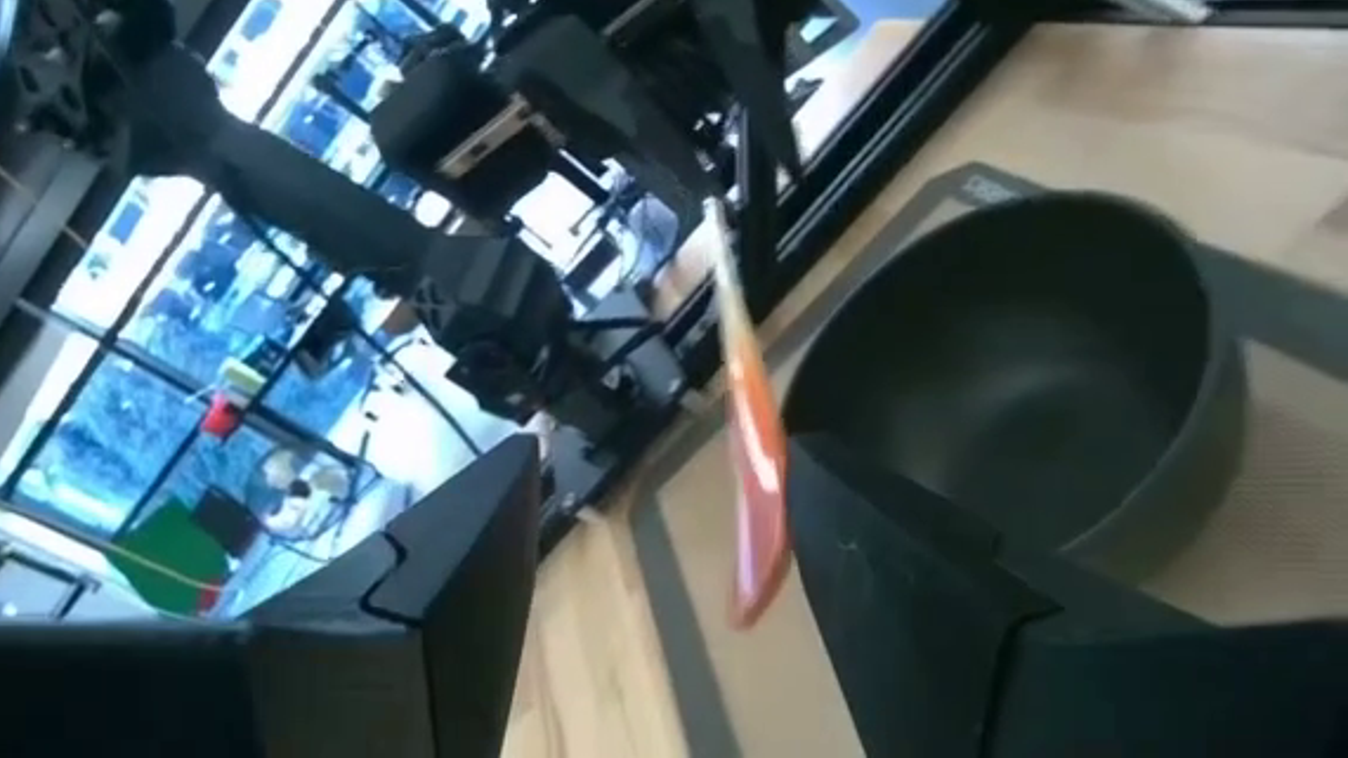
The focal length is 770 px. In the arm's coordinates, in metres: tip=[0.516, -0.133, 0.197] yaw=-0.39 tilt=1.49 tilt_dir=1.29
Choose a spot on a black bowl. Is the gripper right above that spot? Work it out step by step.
Black bowl: at (1021, 369)
Spot straight below the gripper: below the picture
Error right in the picture ~ 0.032 m
Error up in the picture ~ 0.169 m
Picture right, in the arm's axes = (cos(yaw), sin(yaw)) = (cos(-0.39), sin(-0.39)) = (0.925, -0.380)
Picture up, in the arm's axes = (-sin(yaw), cos(yaw)) = (0.380, 0.925)
Move = error right * picture right + error up * picture up = 0.032 * (0.925, -0.380) + 0.169 * (0.380, 0.925) = (0.094, 0.144) m
New position = tip + move = (0.516, -0.133) + (0.094, 0.144) = (0.610, 0.011) m
Length of the move = sqrt(0.094**2 + 0.144**2) = 0.172 m
Lined up (within 0.02 m)? 0.172 >= 0.02, so no
